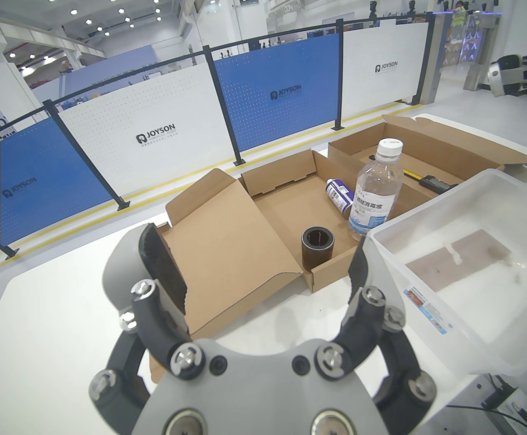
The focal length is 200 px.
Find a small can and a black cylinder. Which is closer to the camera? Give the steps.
Small can: pixel (337, 190), depth ≈ 42.5 cm
Black cylinder: pixel (317, 239), depth ≈ 32.5 cm
Comparison: 32.5 < 42.5
Closer to the camera: black cylinder
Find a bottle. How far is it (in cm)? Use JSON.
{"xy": [379, 181], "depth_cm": 28.1}
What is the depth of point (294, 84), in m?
2.20
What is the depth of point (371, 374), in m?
0.23
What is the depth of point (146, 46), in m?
2.40
